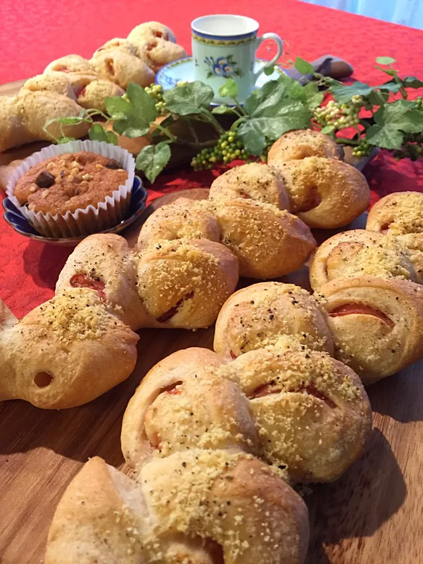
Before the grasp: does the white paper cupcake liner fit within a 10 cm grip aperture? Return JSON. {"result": true}
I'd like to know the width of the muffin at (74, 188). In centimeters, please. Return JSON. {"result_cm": 7.6}
